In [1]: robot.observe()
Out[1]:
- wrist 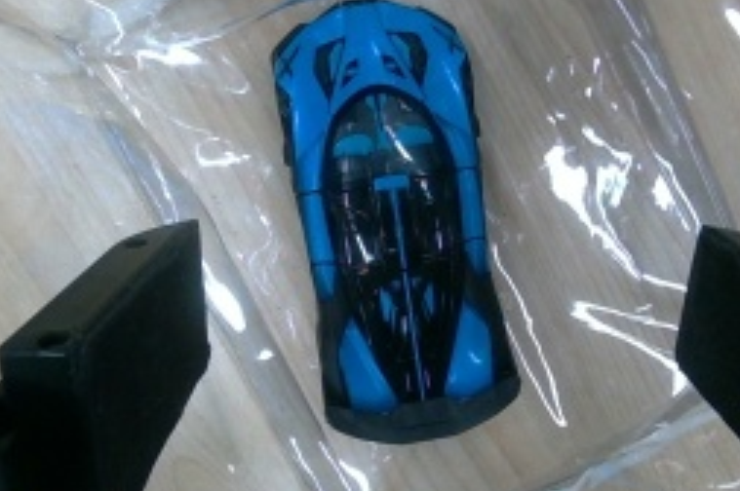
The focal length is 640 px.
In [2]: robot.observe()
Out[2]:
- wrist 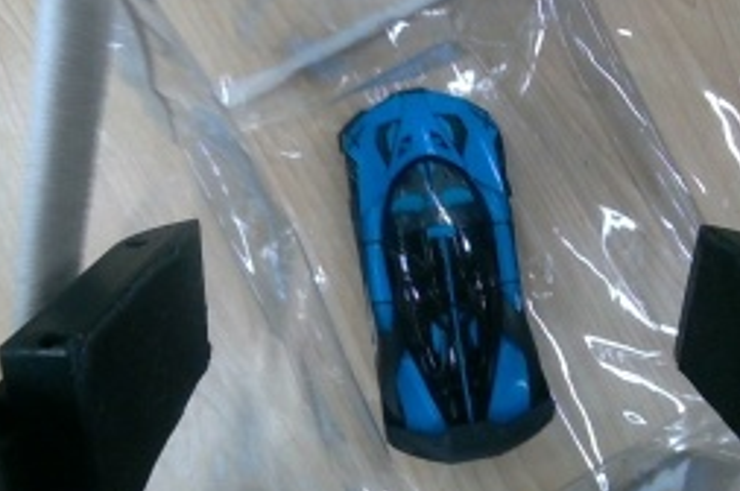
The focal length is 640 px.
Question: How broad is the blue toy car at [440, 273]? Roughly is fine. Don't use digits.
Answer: six centimetres

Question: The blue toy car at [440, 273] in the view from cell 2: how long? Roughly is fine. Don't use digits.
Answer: fifteen centimetres

